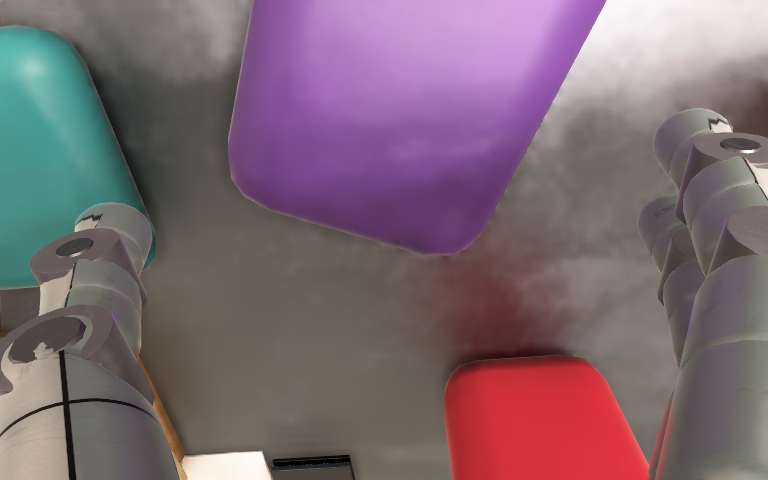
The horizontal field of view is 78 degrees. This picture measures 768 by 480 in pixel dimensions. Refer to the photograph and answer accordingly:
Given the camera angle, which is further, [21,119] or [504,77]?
[21,119]

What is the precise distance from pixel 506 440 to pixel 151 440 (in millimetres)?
212

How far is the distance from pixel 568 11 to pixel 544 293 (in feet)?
0.546

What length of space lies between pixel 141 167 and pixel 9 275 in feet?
0.262

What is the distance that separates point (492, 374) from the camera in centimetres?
27.8

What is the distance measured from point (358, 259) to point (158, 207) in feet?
0.355

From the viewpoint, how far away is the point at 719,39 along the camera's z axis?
20.5cm

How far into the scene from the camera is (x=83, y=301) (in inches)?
3.51

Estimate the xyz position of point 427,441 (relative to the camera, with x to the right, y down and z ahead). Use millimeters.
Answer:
(32, 150, 354)

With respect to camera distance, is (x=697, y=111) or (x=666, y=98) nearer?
(x=697, y=111)

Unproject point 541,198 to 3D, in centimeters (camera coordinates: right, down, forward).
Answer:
(8.1, -2.1, 24.6)

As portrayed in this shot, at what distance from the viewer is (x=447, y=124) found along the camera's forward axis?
174 millimetres

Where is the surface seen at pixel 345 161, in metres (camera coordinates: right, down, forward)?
(-0.015, -0.030, 0.182)

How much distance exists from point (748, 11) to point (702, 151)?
15.8 cm

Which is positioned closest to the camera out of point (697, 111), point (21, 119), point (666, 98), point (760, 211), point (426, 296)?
point (760, 211)

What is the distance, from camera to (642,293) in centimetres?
27.9

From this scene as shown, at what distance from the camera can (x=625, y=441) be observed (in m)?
0.238

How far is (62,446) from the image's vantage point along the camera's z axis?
0.060 m

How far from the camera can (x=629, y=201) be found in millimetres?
247

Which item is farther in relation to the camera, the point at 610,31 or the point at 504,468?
the point at 504,468

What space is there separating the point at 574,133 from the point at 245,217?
17.0cm

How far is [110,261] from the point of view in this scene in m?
0.105

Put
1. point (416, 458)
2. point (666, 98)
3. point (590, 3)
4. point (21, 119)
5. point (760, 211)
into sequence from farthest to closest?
point (416, 458) > point (666, 98) > point (21, 119) > point (590, 3) > point (760, 211)
